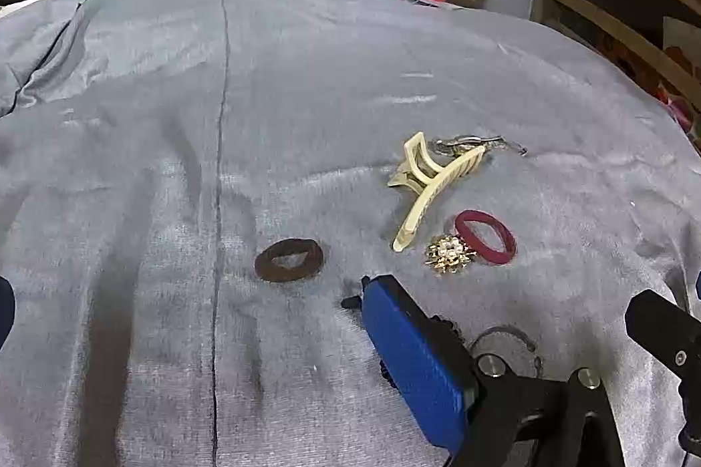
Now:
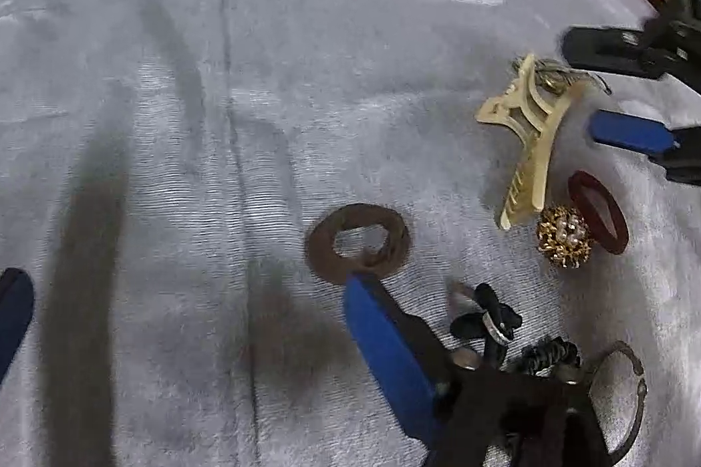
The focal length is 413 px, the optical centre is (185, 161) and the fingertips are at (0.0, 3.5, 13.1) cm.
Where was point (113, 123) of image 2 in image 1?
[142, 193]
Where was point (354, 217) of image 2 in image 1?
[289, 247]
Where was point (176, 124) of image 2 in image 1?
[181, 193]
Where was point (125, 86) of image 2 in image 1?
[152, 171]
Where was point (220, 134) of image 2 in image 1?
[209, 201]
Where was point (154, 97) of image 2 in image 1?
[170, 177]
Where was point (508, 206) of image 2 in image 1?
[399, 236]
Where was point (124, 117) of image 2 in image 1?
[149, 189]
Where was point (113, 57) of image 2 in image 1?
[144, 153]
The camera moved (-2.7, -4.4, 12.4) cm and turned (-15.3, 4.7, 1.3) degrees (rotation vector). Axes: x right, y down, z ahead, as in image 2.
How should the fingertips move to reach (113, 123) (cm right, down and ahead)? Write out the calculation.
In image 1: (142, 193)
Lens distortion: small
Corrected for the turn = (142, 193) rotated by (15.3, -4.7, -1.3) degrees = (106, 83)
Disparity in y = 83 − 123 = -40 px
Pixels from centre = 83 − 161 = -78 px
Depth = (focal length × move down − pixels from centre × move ahead) / disparity = (413 × (-4.4) − (-78) × 12.4) / (-40) = (-1817.2 − (-967.2)) / (-40) = -850 / (-40) = 21.2 cm
Right of the camera = (x − centre x) × depth / focal length = (113 − 185) × 21.2 / 413 = -3.7 cm
Down from the camera = (y − centre y) × depth / focal length = (123 − 161) × 21.2 / 413 = -2.0 cm
Offset = (right, down, depth) − fingertips = (-3.7, -2.0, 21.2) − (0.0, 3.5, 13.1) = (-3.7, -5.5, 8.1) cm
Between the fingers? no
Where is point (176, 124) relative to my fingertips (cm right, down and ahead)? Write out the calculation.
In image 1: (181, 193)
Lens distortion: small
Corrected for the turn = (181, 193) rotated by (15.3, -4.7, -1.3) degrees = (146, 82)
Disparity in y = 82 − 124 = -42 px
Pixels from centre = 82 − 161 = -79 px
Depth = (focal length × move down − pixels from centre × move ahead) / disparity = (413 × (-4.4) − (-79) × 12.4) / (-42) = (-1817.2 − (-979.6)) / (-42) = -837.6 / (-42) = 19.9 cm
Right of the camera = (x − centre x) × depth / focal length = (176 − 185) × 19.9 / 413 = -0.4 cm
Down from the camera = (y − centre y) × depth / focal length = (124 − 161) × 19.9 / 413 = -1.8 cm
Offset = (right, down, depth) − fingertips = (-0.4, -1.8, 19.9) − (0.0, 3.5, 13.1) = (-0.4, -5.3, 6.8) cm
Between the fingers? no
